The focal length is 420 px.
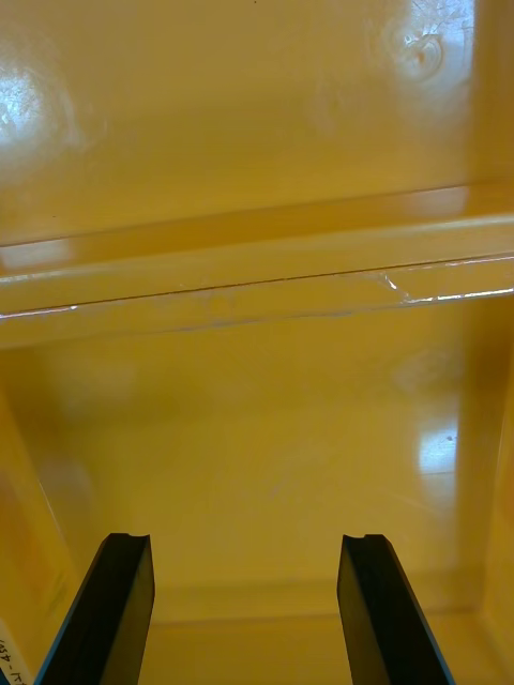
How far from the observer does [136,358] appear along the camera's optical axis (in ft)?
0.799

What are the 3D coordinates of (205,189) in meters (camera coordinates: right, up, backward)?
(-0.021, 0.075, -0.208)

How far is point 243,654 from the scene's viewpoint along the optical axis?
316 mm

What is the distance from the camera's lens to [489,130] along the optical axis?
195mm

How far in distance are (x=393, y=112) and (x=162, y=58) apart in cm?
10.7

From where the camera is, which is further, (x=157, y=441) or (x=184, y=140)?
(x=157, y=441)

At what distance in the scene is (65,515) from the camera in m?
0.293

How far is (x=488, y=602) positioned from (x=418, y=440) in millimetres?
156

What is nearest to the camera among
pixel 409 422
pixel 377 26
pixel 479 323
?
pixel 377 26

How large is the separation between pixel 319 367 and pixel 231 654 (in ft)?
0.788

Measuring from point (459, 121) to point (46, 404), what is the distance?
27.0 centimetres

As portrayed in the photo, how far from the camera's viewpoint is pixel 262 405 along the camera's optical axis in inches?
10.00

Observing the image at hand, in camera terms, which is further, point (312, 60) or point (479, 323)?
point (479, 323)

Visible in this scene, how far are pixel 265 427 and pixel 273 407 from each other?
0.051 feet

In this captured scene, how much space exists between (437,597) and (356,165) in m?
0.316

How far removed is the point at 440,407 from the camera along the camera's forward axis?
25.2 cm

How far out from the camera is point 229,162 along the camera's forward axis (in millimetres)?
203

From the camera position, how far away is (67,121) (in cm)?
19.8

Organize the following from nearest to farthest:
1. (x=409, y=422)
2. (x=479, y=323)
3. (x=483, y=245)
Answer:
(x=483, y=245)
(x=479, y=323)
(x=409, y=422)

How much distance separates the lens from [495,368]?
24.1 centimetres

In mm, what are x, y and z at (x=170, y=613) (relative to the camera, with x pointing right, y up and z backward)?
(-61, -215, -331)

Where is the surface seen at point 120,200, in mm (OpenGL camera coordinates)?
(-64, 71, -211)
